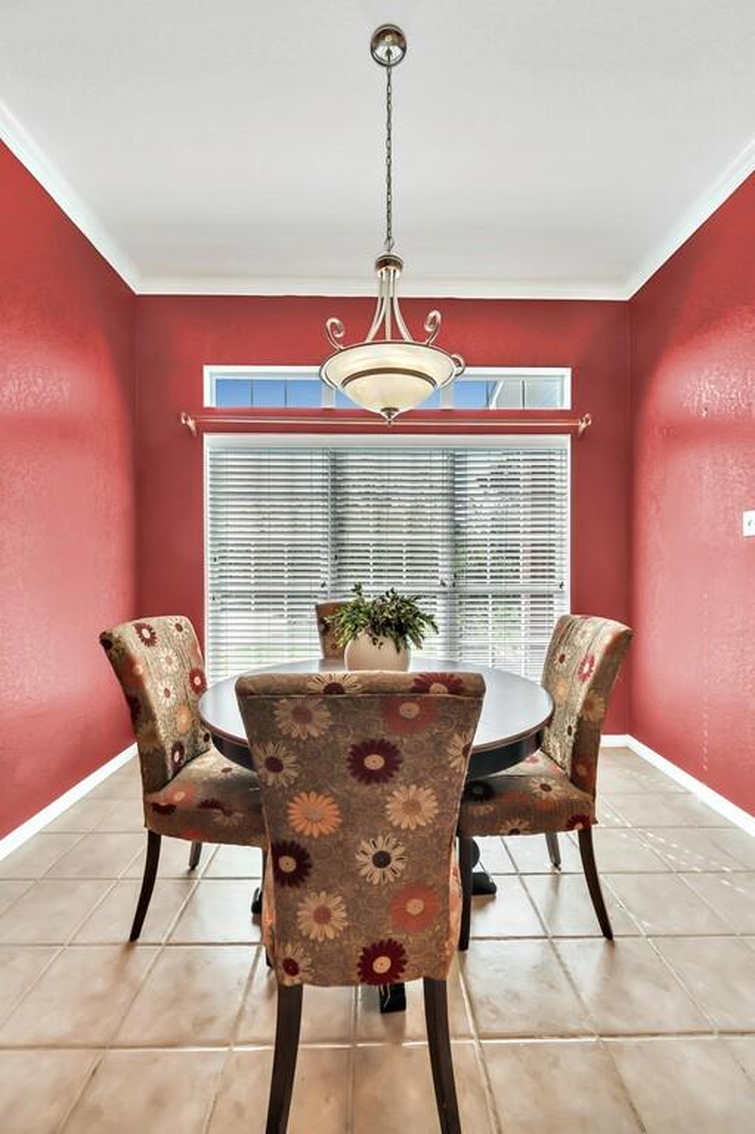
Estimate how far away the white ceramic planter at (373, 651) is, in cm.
183.9
